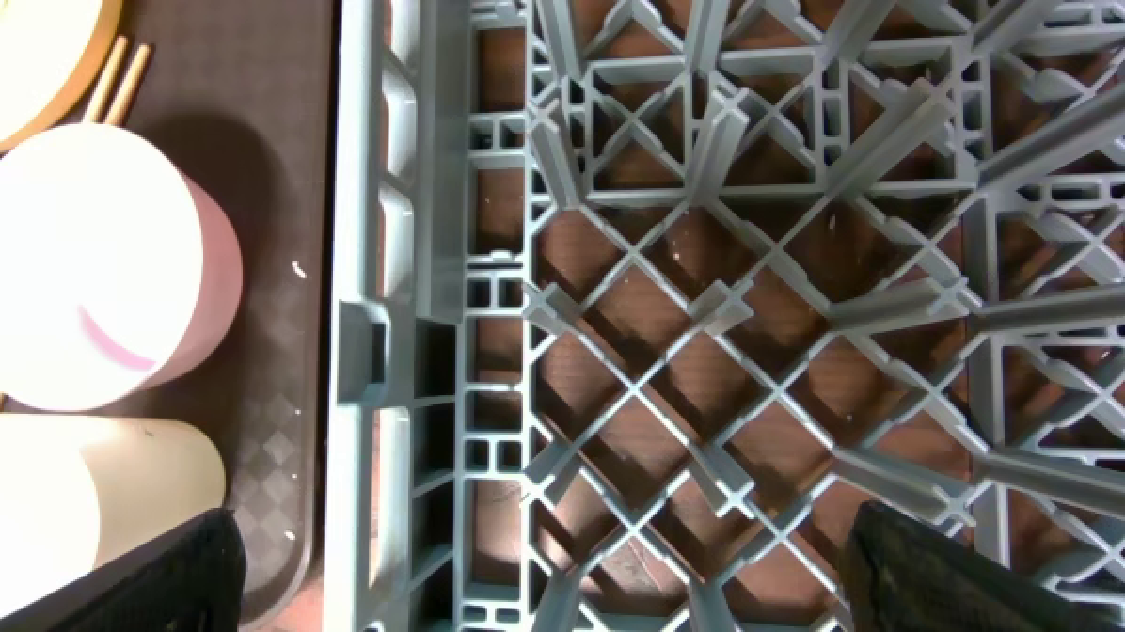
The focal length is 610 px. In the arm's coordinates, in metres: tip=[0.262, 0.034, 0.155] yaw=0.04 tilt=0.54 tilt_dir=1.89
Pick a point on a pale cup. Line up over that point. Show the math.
Pale cup: at (47, 512)
Where the gripper would land: (596, 455)
Gap right in the image: about -0.180 m
Gap up in the image: about -0.017 m
Image right, in the arm's axes = (cos(yaw), sin(yaw)) = (cos(0.04), sin(0.04)) = (0.999, 0.040)
Image up, in the arm's axes = (-sin(yaw), cos(yaw)) = (-0.040, 0.999)
Move = gap right * image right + gap up * image up = -0.180 * (0.999, 0.040) + (-0.017) * (-0.040, 0.999) = (-0.179, -0.024) m
New position = tip + move = (0.262, 0.034) + (-0.179, -0.024) = (0.083, 0.010) m
Distance to move = sqrt((-0.179)^2 + (-0.024)^2) = 0.181 m
Lined up already (within 0.02 m)? 0.181 >= 0.02, so no
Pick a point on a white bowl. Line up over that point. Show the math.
White bowl: at (68, 262)
Where the gripper would land: (596, 455)
Gap right in the image: about -0.246 m
Gap up in the image: about 0.085 m
Image right, in the arm's axes = (cos(yaw), sin(yaw)) = (cos(0.04), sin(0.04)) = (0.999, 0.040)
Image up, in the arm's axes = (-sin(yaw), cos(yaw)) = (-0.040, 0.999)
Move = gap right * image right + gap up * image up = -0.246 * (0.999, 0.040) + 0.085 * (-0.040, 0.999) = (-0.249, 0.075) m
New position = tip + move = (0.262, 0.034) + (-0.249, 0.075) = (0.013, 0.109) m
Distance to move = sqrt((-0.249)^2 + 0.075^2) = 0.260 m
Lined up already (within 0.02 m)? 0.260 >= 0.02, so no
